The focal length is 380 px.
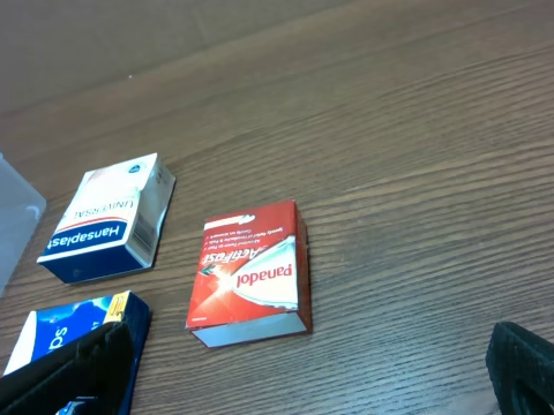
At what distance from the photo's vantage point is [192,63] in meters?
0.56

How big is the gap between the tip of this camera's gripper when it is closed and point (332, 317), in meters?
0.14

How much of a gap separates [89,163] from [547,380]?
0.48 meters

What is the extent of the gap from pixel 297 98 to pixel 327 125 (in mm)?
67

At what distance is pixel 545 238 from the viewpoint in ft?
0.72

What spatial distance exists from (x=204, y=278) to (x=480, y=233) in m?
0.18

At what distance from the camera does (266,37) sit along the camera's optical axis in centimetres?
54.4

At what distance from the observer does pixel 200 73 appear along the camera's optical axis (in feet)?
1.73

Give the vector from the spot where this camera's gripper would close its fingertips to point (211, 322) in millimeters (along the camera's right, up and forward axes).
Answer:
(-44, -32, 126)

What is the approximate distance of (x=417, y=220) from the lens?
259 mm

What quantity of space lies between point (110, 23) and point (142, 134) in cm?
21.9

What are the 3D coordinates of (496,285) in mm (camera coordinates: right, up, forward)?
(130, -46, 212)

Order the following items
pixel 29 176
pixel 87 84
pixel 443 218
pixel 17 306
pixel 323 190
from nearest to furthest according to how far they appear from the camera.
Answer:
pixel 443 218
pixel 323 190
pixel 17 306
pixel 29 176
pixel 87 84

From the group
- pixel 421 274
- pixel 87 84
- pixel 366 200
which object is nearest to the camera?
pixel 421 274

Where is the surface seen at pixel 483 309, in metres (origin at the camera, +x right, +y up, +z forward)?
(0.118, -0.059, 0.206)

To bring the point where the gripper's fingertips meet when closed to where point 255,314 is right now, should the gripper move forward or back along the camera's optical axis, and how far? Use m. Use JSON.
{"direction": "forward", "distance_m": 0.120}

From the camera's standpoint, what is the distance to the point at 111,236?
11.37 inches

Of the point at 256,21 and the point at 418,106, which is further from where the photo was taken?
the point at 256,21

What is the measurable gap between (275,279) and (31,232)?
0.29m

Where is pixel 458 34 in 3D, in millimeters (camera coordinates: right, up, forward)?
(203, 194, 401)

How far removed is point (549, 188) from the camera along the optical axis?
0.24 metres

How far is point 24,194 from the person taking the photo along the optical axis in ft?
1.27

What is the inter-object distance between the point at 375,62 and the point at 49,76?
0.51 meters

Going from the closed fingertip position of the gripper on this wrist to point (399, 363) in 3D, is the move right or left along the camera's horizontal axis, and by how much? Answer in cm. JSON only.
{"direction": "right", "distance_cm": 6.1}

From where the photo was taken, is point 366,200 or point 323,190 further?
point 323,190

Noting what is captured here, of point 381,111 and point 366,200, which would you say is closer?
point 366,200

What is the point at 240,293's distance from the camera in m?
0.23
